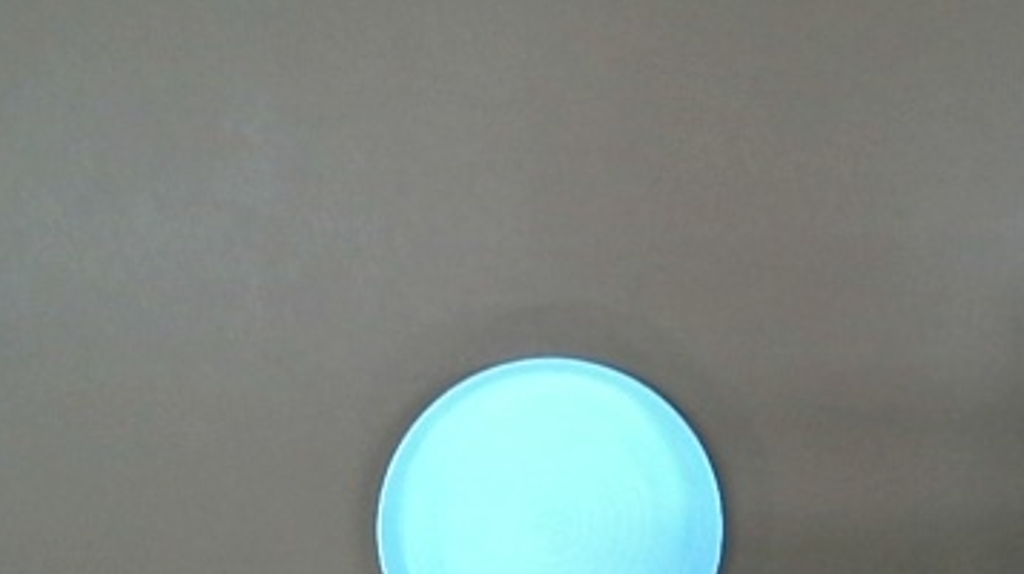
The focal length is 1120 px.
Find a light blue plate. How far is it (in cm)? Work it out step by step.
Location: (549, 532)
Endpoints: (380, 529), (721, 529)
Span in the image = 721 - 380 = 341 px
Real span ≈ 18.4 cm
Distance = focal length · real span / span in the image = 1120 · 18.4 / 341 = 60.4 cm
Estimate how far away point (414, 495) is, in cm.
60.5
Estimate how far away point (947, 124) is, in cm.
61.4
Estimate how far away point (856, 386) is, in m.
0.620
